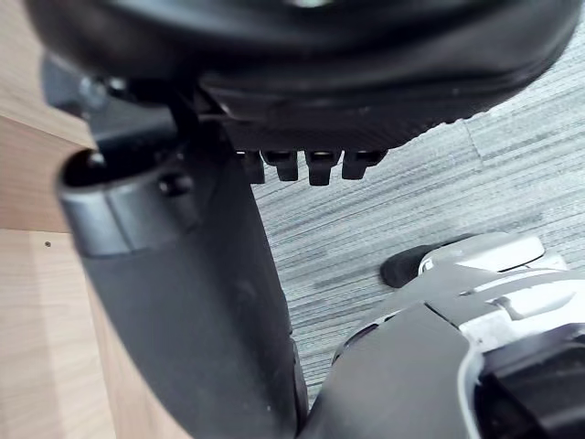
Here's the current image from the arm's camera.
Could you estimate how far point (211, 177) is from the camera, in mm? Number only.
54
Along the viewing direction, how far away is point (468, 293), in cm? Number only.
10.3
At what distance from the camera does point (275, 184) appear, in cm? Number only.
65.0
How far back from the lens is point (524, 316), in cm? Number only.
7.4
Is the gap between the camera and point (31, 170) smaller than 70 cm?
Yep
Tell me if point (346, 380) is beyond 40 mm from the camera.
Yep
